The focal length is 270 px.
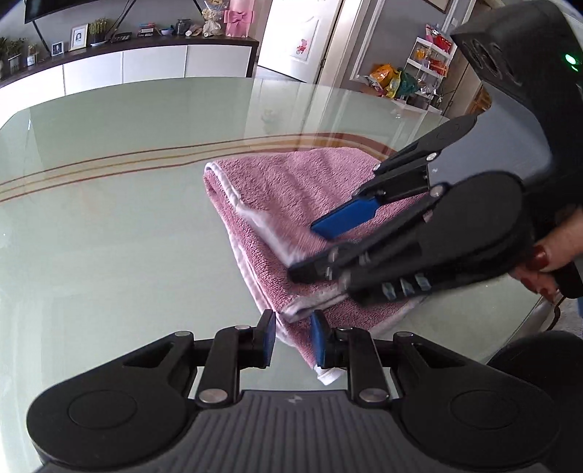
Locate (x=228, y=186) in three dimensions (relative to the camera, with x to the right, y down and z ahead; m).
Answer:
(-0.039, -0.032, 0.170)

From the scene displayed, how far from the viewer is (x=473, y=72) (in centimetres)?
244.8

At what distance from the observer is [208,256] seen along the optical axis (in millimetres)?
179

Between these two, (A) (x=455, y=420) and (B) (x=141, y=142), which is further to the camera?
(B) (x=141, y=142)

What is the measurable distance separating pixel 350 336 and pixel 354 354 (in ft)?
0.047

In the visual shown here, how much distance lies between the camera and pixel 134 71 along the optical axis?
3.637 ft

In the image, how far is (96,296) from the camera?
13.7 centimetres

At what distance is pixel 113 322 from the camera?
0.130 meters

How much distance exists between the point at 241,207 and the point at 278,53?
9.059 feet

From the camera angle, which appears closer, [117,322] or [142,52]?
[117,322]

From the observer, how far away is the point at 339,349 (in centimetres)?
9.5

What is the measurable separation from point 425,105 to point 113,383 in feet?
9.584

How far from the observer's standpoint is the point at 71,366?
0.337ft

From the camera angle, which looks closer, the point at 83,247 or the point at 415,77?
the point at 83,247

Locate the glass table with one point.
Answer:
[109,218]

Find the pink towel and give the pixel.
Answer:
[292, 189]

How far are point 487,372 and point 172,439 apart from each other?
0.083m

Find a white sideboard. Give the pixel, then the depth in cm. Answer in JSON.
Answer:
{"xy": [145, 65], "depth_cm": 111.1}

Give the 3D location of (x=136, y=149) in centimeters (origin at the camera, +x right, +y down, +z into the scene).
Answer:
(-16.5, -9.5, 25.2)

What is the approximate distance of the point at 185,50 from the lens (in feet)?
3.751
